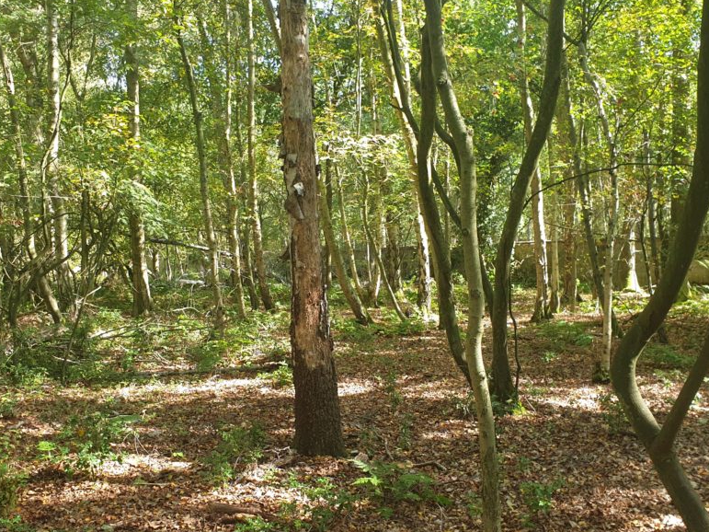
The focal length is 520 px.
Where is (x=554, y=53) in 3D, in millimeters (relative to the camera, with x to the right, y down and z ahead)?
(1508, -1594, 4082)

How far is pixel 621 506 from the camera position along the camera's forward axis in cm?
459

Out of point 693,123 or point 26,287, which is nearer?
point 26,287

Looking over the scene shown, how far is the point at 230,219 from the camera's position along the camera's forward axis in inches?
522

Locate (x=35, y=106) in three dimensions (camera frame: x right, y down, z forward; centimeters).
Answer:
(-686, -340, 1130)

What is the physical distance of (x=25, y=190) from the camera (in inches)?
374

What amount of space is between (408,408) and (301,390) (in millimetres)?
2344

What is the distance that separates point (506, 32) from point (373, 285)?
9889mm

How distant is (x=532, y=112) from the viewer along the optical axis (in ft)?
45.6

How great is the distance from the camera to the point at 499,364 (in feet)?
21.8

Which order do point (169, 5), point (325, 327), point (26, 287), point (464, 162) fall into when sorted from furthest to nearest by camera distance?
1. point (169, 5)
2. point (26, 287)
3. point (325, 327)
4. point (464, 162)

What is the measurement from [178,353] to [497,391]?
607 cm

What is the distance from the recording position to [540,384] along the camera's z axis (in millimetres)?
8158

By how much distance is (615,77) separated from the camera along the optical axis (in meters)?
9.48

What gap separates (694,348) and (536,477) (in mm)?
6816

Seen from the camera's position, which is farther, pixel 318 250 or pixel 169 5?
pixel 169 5

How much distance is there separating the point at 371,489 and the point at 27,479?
315 centimetres

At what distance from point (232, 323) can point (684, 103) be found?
10399 millimetres

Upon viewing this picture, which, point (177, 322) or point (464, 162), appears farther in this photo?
point (177, 322)

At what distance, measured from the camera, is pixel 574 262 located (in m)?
14.9

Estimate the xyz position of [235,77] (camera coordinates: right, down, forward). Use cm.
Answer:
(-314, -494, 1405)

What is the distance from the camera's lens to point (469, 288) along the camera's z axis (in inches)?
115

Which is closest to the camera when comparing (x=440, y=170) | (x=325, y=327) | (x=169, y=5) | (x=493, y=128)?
(x=325, y=327)
